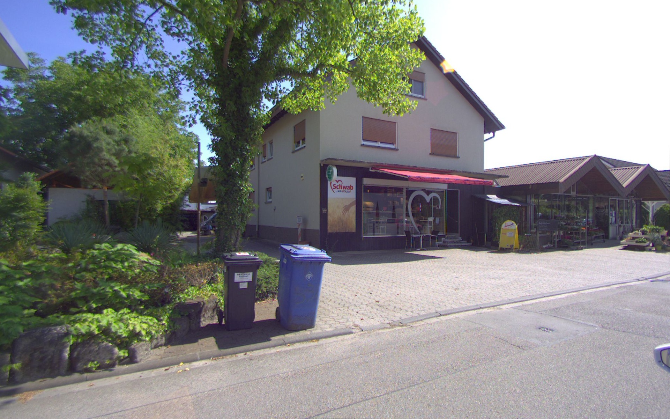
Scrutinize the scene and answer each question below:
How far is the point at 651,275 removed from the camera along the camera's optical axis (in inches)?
382

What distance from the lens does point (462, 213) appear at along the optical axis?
18.2 meters

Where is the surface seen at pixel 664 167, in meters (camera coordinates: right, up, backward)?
(36.11, 4.75, -37.88)

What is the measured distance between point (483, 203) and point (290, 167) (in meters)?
10.7

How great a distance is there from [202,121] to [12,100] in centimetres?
2781

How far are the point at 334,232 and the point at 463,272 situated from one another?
594cm

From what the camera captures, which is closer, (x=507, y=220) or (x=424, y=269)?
(x=424, y=269)

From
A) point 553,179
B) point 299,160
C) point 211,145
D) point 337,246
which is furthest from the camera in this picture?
point 553,179

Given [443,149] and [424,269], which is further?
[443,149]

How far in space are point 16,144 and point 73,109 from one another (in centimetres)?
567

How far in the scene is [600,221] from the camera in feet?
74.3

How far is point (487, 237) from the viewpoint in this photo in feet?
61.7

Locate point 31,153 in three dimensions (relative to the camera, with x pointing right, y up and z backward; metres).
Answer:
(-21.97, 4.02, -24.70)

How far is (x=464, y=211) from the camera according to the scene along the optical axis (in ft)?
59.9

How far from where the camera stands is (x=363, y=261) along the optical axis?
1146cm

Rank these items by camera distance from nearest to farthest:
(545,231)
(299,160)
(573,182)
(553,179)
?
1. (299,160)
2. (553,179)
3. (545,231)
4. (573,182)

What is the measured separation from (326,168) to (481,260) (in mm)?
6723

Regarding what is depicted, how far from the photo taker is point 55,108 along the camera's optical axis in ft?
76.0

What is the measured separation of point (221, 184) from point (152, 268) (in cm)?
280

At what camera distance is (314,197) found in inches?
564

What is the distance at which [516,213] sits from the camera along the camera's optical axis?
18.3 meters

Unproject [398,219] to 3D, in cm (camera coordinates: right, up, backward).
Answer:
(340, -41, -1916)

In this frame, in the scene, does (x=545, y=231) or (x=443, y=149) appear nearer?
(x=443, y=149)
